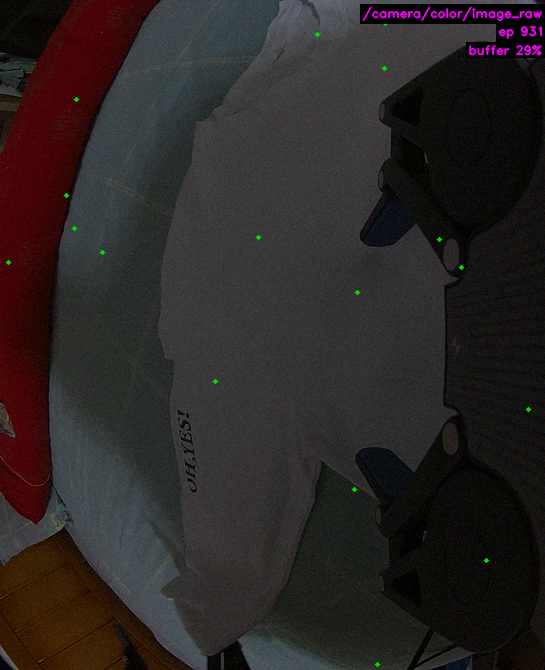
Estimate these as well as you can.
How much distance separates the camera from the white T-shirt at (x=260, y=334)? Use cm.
20.0
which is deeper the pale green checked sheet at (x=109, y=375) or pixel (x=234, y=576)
pale green checked sheet at (x=109, y=375)
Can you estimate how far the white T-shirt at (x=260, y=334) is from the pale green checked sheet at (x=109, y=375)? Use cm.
22.7
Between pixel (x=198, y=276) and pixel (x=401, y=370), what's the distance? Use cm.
15.3
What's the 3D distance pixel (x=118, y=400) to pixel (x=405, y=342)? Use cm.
30.8
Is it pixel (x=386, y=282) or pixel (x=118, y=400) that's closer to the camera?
pixel (x=386, y=282)
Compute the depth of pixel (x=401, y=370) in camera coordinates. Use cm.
16.2
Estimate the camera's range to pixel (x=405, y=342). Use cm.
15.9
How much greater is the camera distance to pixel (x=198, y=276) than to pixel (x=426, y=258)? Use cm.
7.2
